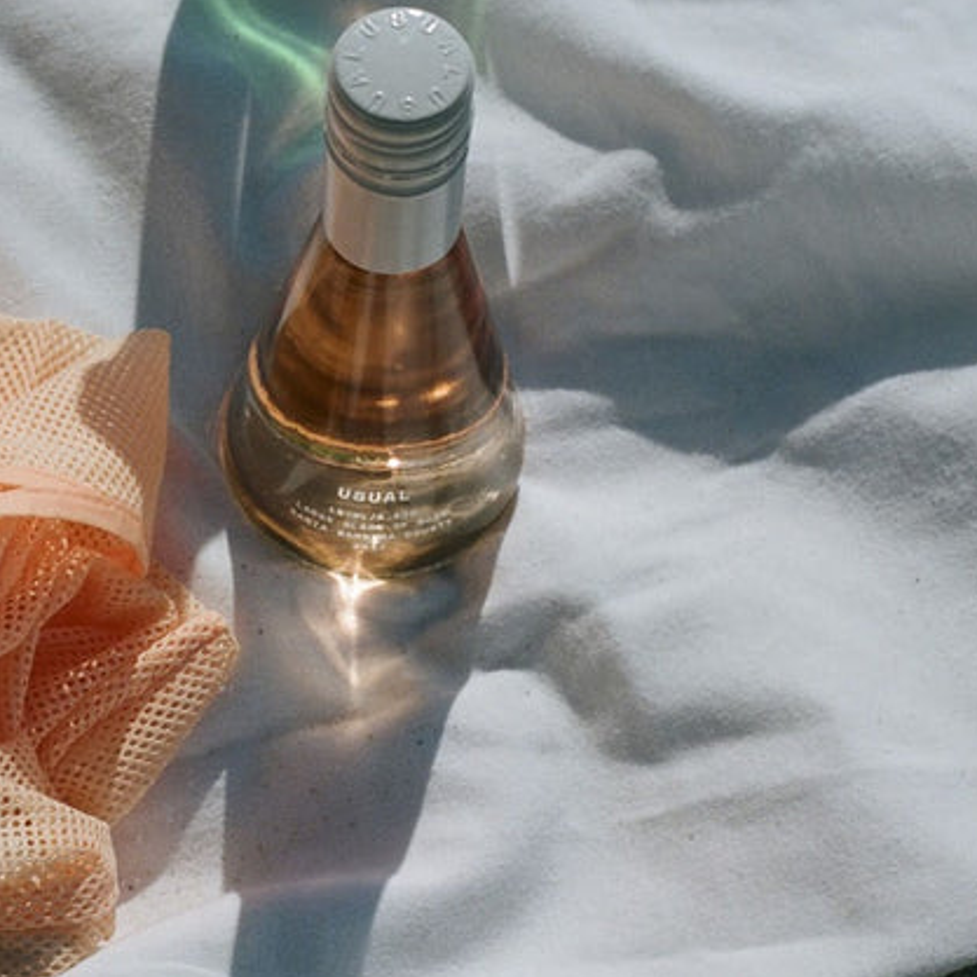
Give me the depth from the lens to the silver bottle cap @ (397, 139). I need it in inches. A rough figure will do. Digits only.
24
